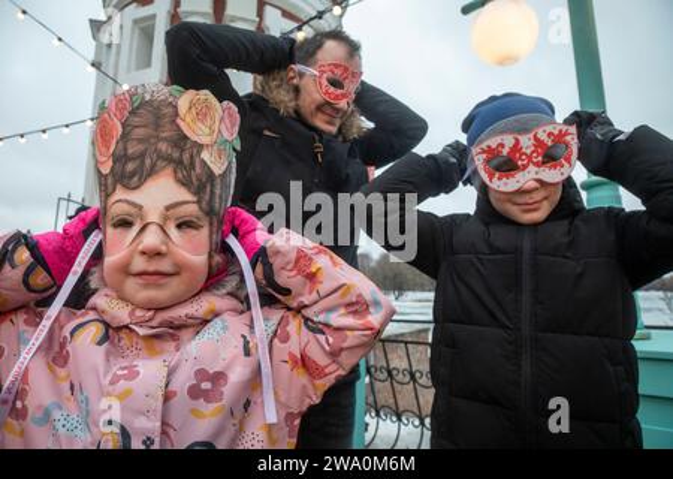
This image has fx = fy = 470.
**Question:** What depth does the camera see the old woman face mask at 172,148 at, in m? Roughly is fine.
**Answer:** 0.65m

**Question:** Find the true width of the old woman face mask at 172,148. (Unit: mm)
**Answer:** 190mm

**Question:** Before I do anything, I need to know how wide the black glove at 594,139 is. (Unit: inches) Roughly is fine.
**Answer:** 3in

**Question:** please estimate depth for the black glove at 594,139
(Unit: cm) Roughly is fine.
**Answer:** 85cm

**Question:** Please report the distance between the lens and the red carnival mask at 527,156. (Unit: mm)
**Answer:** 802mm

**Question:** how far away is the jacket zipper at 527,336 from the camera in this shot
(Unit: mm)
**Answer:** 780mm

